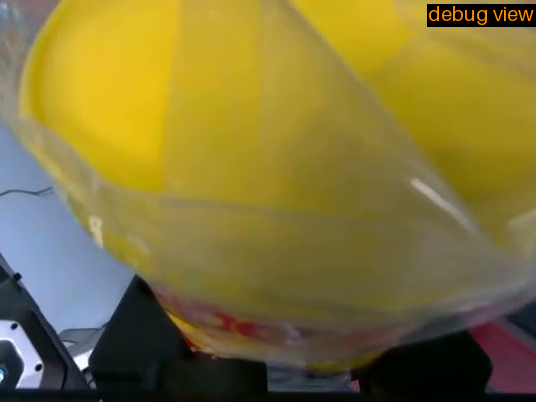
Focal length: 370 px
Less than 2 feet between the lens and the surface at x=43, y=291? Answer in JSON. {"value": false}
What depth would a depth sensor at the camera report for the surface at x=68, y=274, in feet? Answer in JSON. {"value_ft": 3.9}
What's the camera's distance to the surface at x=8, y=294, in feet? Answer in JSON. {"value_ft": 1.4}
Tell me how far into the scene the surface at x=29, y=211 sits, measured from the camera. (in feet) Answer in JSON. {"value_ft": 4.4}
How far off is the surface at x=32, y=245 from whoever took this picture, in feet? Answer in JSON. {"value_ft": 4.2}
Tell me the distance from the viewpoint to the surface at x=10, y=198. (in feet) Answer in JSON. {"value_ft": 4.5}
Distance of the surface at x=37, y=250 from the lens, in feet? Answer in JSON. {"value_ft": 4.1}
